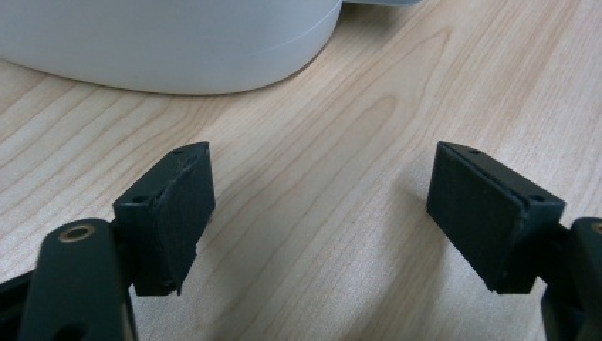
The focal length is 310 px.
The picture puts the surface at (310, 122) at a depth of 12 centimetres.
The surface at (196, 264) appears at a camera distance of 10 centimetres.
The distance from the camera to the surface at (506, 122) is 12 centimetres.
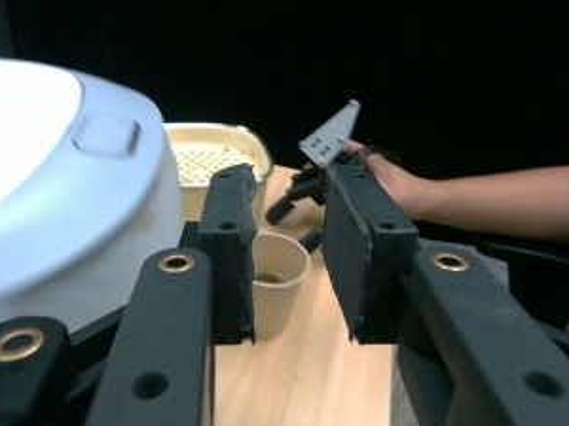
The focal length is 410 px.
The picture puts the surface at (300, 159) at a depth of 90 centimetres.
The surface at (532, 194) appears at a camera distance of 50 centimetres.
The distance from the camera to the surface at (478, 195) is 50 centimetres.
